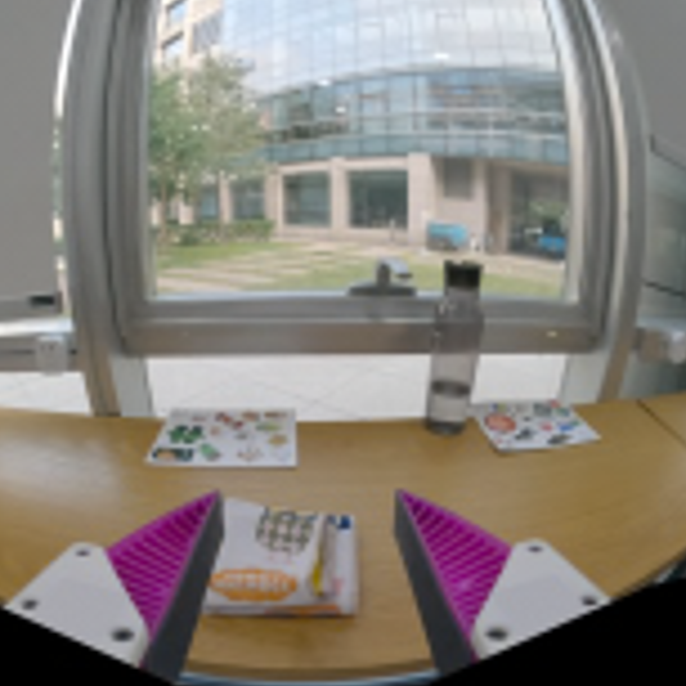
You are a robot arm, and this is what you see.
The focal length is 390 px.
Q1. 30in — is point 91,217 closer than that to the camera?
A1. Yes

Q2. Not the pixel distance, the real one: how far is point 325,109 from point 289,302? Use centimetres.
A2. Approximately 33.2cm

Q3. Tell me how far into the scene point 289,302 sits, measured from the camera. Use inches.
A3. Approximately 25.0in

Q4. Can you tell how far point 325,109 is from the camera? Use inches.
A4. Approximately 22.3in

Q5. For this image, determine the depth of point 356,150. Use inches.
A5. Approximately 23.4in

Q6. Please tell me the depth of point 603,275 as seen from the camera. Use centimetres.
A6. Approximately 63.0cm

